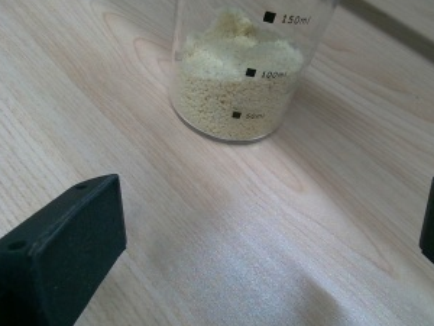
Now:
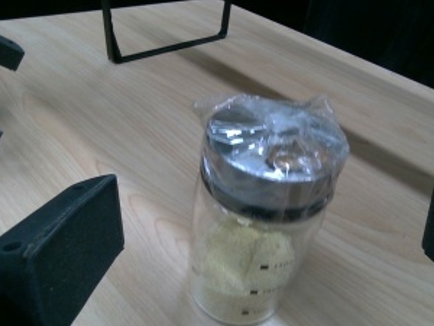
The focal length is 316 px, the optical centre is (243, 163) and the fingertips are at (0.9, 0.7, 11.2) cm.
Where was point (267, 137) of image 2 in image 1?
out of view
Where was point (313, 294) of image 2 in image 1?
[313, 129]
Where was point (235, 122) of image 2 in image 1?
out of view
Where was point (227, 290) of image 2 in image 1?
[217, 76]
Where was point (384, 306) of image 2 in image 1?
[391, 151]
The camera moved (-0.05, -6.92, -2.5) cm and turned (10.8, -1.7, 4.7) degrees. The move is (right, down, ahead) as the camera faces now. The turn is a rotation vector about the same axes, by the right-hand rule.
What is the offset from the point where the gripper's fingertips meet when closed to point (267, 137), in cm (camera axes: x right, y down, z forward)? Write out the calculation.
In image 1: out of view, so can't triangulate
Depth by eye ≈ 11.5 cm
Right of the camera = (x - centre x) * depth / focal length = (267 - 243) * 11.5 / 316 = 0.9 cm
Down from the camera = (y - centre y) * depth / focal length = (137 - 163) * 11.5 / 316 = -0.9 cm
Offset = (right, down, depth) - fingertips = (0.9, -0.9, 11.5) - (0.9, 0.7, 11.2) = (0.0, -1.6, 0.3) cm
Is that point where the fingertips would close? maybe
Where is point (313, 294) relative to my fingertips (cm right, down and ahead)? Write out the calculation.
In image 1: (313, 129)
Lens distortion: small
With the camera's turn undone = (313, 129) rotated by (-10.8, 1.7, -4.7) degrees = (322, 183)
Shift in y = 183 - 294 = -111 px
Pixels from centre = 183 - 163 = 20 px
Depth = (focal length * move down - pixels from centre * move ahead) / shift = (316 * (-6.92) - 20 * (-2.5)) / (-111) = (-2186.72 - (-50)) / (-111) = -2136.72 / (-111) = 19.2 cm
Right of the camera = (x - centre x) * depth / focal length = (313 - 243) * 19.2 / 316 = 4.3 cm
Down from the camera = (y - centre y) * depth / focal length = (294 - 163) * 19.2 / 316 = 8.0 cm
Offset = (right, down, depth) - fingertips = (4.3, 8.0, 19.2) - (0.9, 0.7, 11.2) = (3.4, 7.3, 8.0) cm
Is that point where the fingertips would close? no
